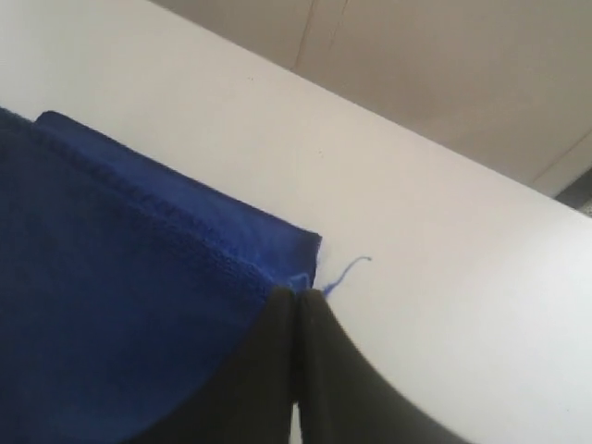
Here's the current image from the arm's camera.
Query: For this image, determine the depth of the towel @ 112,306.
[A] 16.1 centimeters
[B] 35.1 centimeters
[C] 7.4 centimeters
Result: B
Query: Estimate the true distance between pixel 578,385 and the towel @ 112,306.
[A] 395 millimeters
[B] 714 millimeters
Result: A
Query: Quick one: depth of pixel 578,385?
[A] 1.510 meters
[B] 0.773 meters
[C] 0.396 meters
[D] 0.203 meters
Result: C
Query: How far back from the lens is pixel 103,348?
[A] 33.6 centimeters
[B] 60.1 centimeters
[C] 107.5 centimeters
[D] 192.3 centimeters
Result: A
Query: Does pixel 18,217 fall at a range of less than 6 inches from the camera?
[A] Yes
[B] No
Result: B
